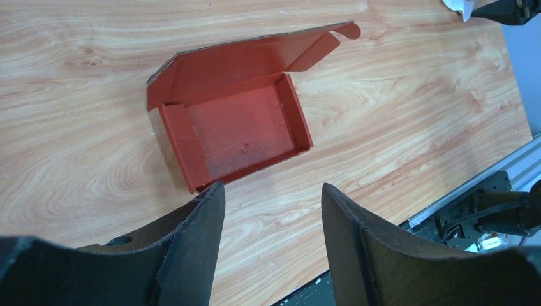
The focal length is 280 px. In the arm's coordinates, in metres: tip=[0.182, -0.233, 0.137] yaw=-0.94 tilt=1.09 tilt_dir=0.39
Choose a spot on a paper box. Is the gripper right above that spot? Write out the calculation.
Paper box: pixel (239, 131)
Going straight down, the gripper lands at: (217, 191)
Gap right in the image ≈ 0.019 m
Gap up in the image ≈ 0.062 m
Image right, in the arm's axes = (cos(yaw), sin(yaw)) = (cos(-0.94), sin(-0.94)) = (0.590, -0.808)
Image up, in the arm's axes = (-sin(yaw), cos(yaw)) = (0.808, 0.590)
Move = gap right · image right + gap up · image up = 0.019 · (0.590, -0.808) + 0.062 · (0.808, 0.590) = (0.061, 0.021) m
New position = tip + move = (0.182, -0.233) + (0.061, 0.021) = (0.243, -0.212) m
Length of the move = √(0.061² + 0.021²) = 0.065 m
Lined up (within 0.02 m)? 0.065 ≥ 0.02, so no
